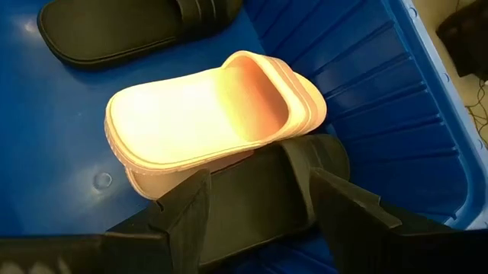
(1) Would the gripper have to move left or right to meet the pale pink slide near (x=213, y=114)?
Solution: Left, no doubt.
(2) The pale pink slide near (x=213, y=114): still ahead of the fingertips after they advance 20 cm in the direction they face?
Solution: no
